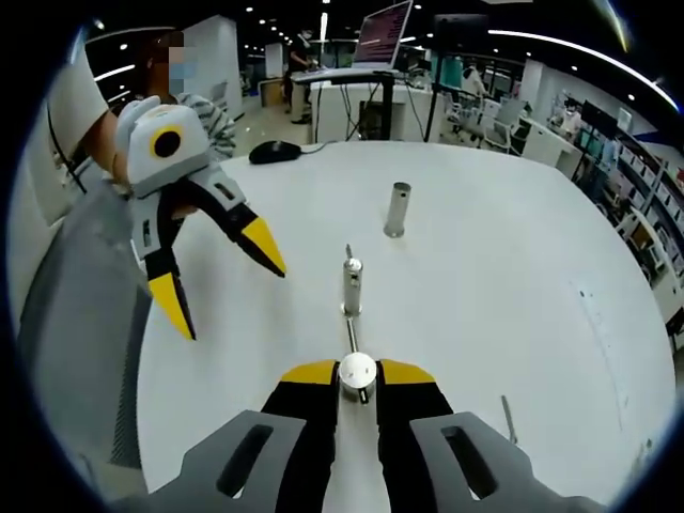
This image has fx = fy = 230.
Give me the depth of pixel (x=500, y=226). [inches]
~11.6 in
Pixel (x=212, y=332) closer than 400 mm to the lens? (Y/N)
Y
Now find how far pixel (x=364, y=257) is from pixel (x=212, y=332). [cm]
~17.7 cm
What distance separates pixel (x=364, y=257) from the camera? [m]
~0.244 m
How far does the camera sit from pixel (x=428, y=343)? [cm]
~18.1 cm
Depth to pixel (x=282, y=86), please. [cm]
~343.2 cm
